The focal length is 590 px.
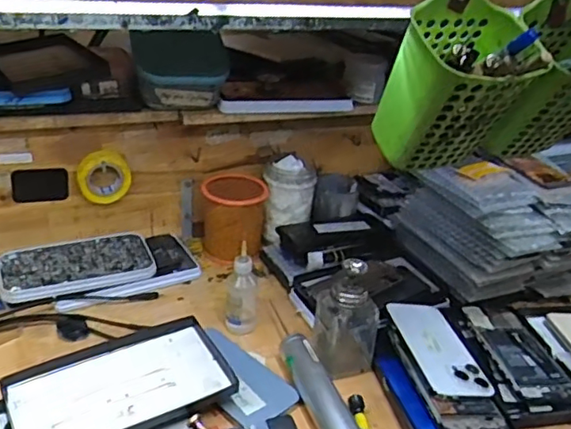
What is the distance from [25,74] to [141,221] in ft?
0.819

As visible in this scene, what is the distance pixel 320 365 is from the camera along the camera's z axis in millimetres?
594

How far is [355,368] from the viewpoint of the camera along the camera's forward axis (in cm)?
64.9

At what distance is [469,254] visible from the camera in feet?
2.389

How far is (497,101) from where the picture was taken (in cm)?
45.1

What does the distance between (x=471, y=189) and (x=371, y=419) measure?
0.306 metres

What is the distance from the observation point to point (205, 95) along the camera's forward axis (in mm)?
714

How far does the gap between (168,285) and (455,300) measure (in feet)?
1.218

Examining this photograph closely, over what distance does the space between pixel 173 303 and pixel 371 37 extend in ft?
1.712

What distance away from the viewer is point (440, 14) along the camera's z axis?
464 mm

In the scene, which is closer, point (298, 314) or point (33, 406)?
point (33, 406)

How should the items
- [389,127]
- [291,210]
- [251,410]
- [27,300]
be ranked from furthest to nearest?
[291,210] → [27,300] → [251,410] → [389,127]

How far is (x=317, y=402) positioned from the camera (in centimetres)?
56.6

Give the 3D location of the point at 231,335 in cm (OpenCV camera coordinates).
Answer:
(-6.2, 13.8, 68.2)

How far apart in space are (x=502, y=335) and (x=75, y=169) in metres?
0.558

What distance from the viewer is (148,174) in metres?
0.795

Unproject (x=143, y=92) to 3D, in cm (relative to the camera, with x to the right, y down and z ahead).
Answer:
(-16.7, -14.4, 69.5)

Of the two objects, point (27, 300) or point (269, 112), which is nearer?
point (27, 300)

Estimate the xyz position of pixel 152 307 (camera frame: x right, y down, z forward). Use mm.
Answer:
(-161, 112, 721)

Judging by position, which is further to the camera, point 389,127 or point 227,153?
point 227,153

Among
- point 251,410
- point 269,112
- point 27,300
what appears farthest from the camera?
point 269,112

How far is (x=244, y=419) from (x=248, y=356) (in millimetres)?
91

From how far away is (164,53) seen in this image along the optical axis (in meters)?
0.705
